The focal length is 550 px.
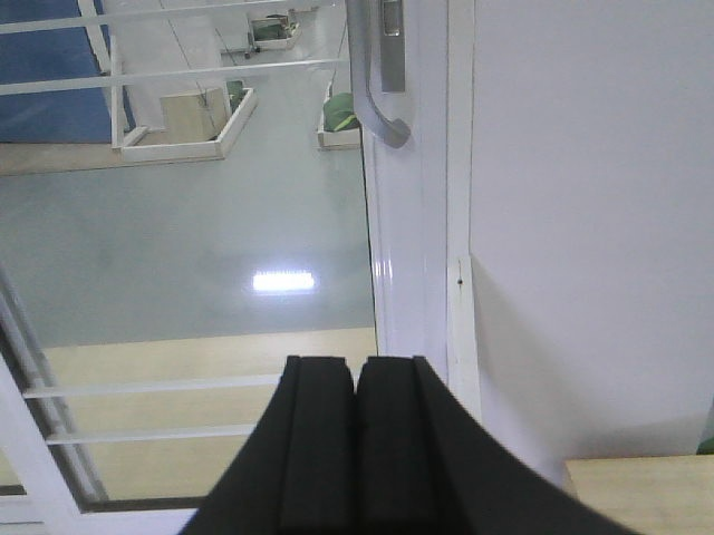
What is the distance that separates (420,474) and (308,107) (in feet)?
2.147

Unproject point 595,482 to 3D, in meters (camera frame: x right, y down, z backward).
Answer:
(0.365, 0.359, -0.853)

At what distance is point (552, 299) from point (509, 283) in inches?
2.79

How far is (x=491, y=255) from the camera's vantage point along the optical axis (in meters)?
0.792

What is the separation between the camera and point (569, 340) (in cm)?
85.3

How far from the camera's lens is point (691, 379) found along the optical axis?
2.899 ft

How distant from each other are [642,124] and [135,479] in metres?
1.031

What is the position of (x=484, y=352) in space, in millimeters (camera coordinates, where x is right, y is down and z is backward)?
(200, 164, -864)

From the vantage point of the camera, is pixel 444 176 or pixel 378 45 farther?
pixel 444 176

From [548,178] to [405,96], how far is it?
0.731 ft

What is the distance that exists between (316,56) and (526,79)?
25.5cm

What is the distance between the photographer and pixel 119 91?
680mm

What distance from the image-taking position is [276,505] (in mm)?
74

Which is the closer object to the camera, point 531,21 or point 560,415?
point 531,21

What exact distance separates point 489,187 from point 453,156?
67mm

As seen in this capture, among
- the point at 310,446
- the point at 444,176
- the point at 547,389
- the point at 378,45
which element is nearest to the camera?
the point at 310,446

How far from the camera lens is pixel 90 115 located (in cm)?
70.4

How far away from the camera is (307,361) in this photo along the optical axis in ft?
0.376

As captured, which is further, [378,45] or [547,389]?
[547,389]

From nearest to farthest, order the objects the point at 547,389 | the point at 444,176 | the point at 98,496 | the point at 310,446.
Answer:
the point at 310,446, the point at 444,176, the point at 547,389, the point at 98,496

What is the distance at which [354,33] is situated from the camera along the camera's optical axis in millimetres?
603

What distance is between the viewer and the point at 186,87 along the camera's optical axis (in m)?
0.679

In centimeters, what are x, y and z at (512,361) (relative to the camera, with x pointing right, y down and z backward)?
(24.5, 17.9, -87.1)
